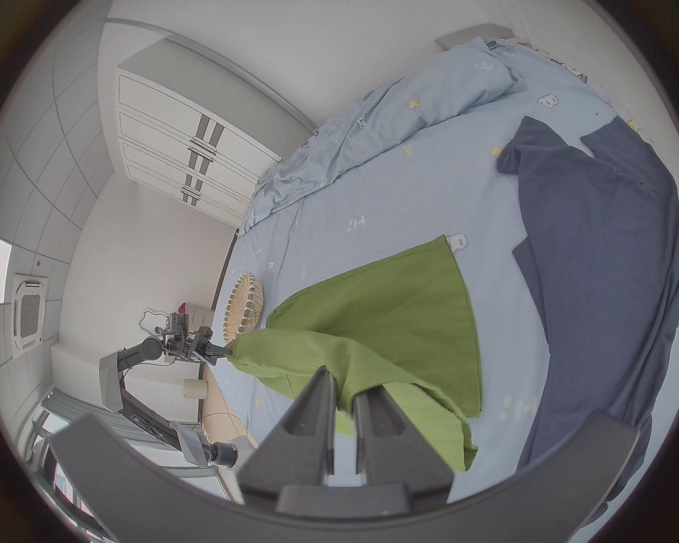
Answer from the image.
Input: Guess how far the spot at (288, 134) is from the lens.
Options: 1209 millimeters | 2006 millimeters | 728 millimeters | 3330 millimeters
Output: 1209 millimeters
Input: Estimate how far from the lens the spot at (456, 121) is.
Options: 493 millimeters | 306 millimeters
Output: 306 millimeters
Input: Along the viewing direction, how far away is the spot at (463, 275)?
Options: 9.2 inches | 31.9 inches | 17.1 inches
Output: 9.2 inches
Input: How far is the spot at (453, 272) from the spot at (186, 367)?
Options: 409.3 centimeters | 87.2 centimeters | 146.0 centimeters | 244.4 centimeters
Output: 409.3 centimeters
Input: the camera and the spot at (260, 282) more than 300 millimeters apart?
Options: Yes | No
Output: Yes
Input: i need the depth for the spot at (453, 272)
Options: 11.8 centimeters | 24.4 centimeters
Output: 24.4 centimeters
